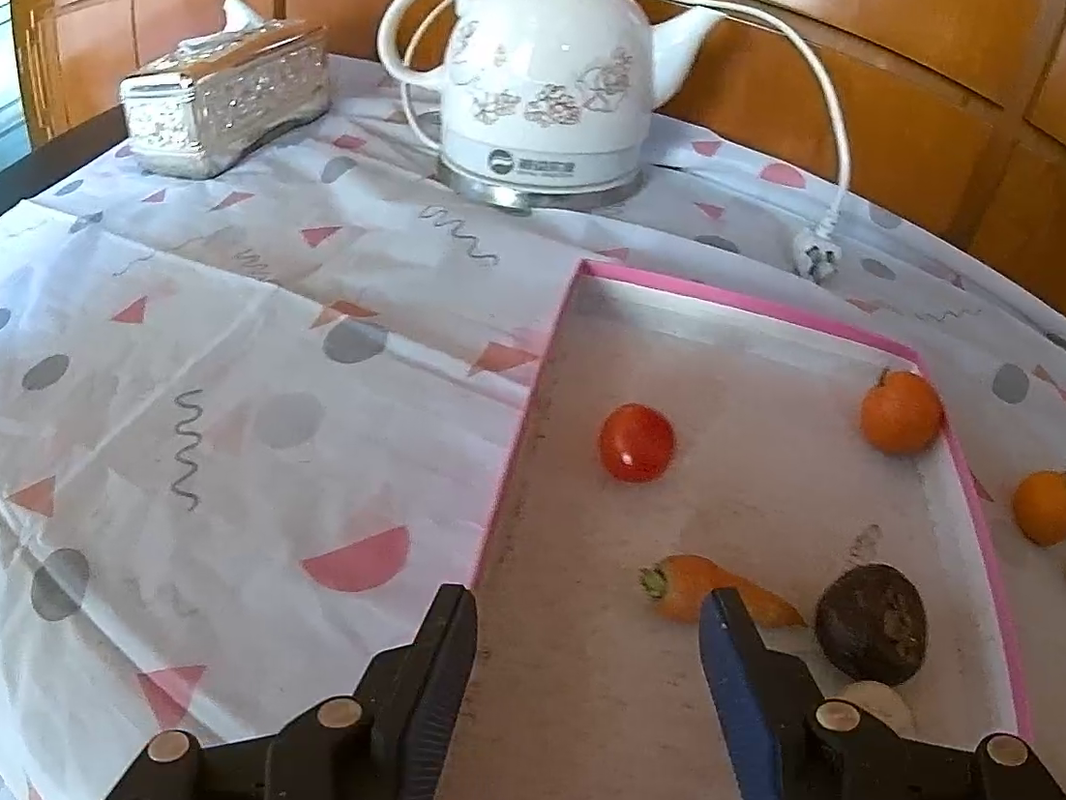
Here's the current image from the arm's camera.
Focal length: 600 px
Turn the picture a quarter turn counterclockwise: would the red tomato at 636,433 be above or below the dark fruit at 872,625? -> below
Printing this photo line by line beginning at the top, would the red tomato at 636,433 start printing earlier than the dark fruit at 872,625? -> yes
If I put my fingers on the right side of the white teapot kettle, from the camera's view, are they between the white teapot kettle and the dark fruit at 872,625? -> yes
